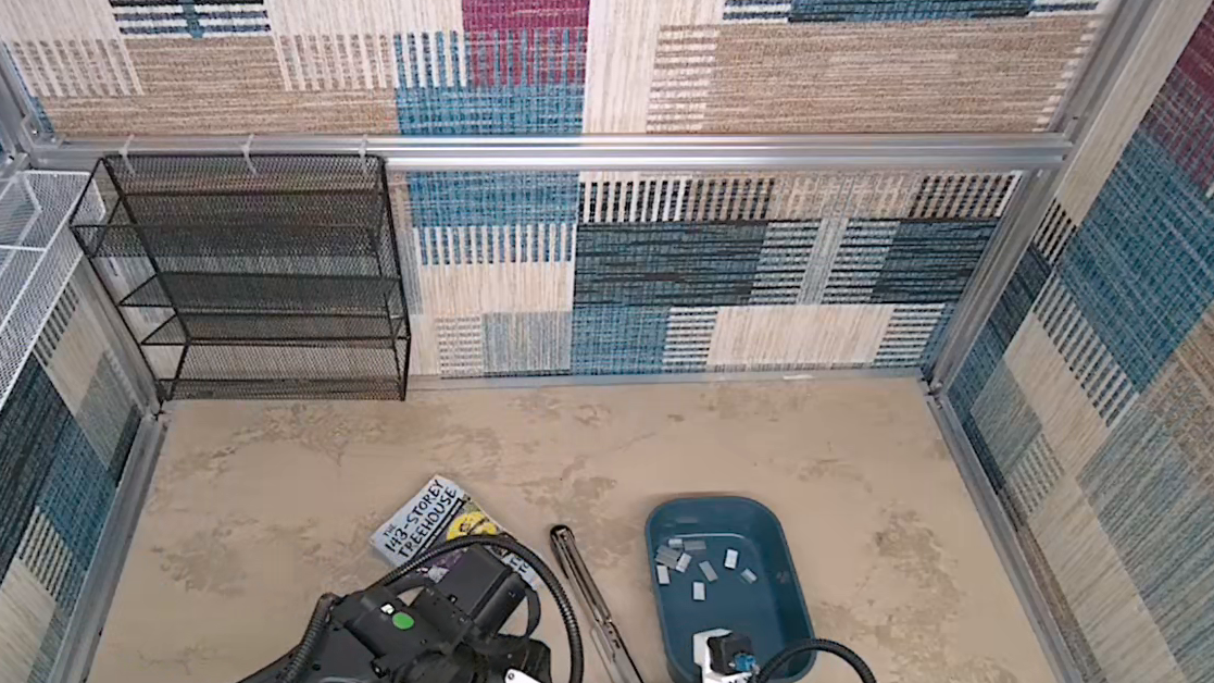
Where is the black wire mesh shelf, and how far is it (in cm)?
(238, 270), 112.3 cm
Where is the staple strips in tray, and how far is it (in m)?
(675, 557), 1.027 m
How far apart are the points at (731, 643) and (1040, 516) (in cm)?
60.3
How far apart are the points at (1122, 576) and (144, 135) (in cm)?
121.2
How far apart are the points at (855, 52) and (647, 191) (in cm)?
27.2
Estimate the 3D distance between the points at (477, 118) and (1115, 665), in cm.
95.3
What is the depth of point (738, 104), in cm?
95.2
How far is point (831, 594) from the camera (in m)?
0.996
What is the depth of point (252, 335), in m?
1.180
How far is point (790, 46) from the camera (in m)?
0.894
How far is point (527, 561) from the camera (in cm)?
64.0
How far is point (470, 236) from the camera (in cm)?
108.7
